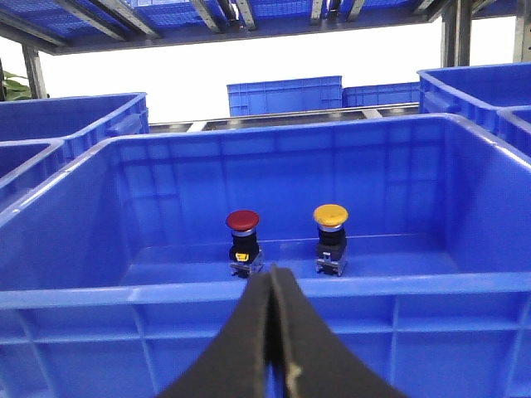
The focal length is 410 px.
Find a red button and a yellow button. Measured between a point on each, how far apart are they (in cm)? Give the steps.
Red button: at (242, 219), depth ~ 47.3 cm
Yellow button: at (331, 215), depth ~ 45.7 cm
Offset across the image ~ 10.0 cm
Depth offset = 47.3 - 45.7 = 1.6 cm
Straight-line distance = sqrt(offset across the image**2 + depth offset**2) = sqrt(10.0**2 + 1.6**2) = 10.1 cm
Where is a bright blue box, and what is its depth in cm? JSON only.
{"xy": [373, 286], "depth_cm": 20.7}
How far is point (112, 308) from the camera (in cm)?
22.3
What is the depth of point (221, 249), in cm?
55.4
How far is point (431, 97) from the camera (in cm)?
68.8
